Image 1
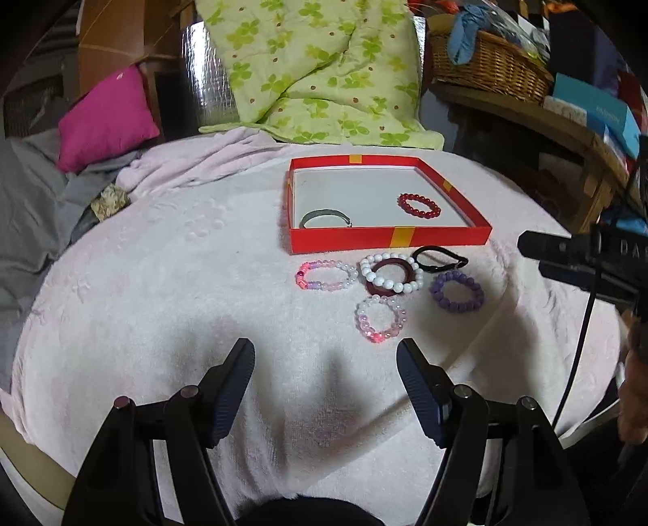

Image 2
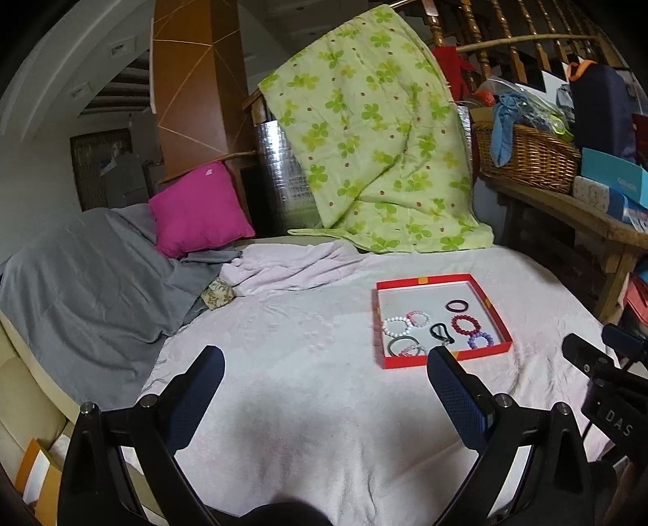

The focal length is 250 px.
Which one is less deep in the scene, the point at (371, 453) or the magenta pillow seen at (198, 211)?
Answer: point at (371, 453)
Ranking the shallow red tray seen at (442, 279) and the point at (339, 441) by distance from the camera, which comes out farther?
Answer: shallow red tray seen at (442, 279)
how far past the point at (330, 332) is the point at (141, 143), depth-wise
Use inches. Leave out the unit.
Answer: 102.6
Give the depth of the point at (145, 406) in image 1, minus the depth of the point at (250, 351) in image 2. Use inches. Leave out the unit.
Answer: -18.1
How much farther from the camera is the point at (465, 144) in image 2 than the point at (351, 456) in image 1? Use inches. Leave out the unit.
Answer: 29.0
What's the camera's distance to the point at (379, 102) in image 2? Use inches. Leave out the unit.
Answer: 33.8
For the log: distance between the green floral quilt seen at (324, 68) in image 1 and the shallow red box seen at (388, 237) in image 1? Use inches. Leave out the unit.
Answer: 34.3
